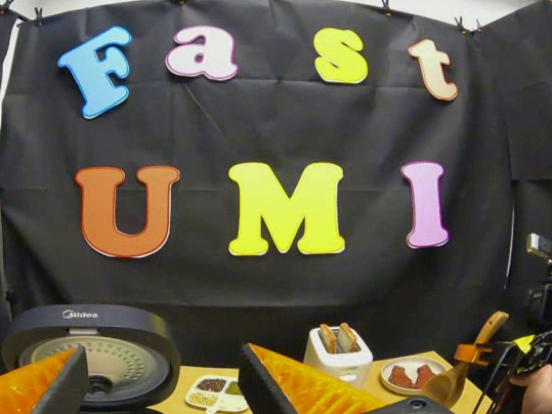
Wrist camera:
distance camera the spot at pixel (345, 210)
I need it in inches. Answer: roughly 36.7in
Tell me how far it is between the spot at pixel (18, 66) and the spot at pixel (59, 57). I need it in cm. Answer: roughly 15.3cm
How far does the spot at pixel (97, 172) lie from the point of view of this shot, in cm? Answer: roughly 83.3cm
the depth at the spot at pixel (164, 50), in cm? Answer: roughly 87.4cm
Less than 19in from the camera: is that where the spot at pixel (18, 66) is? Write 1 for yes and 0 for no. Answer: 0
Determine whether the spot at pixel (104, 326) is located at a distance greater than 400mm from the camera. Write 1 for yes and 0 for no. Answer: 0
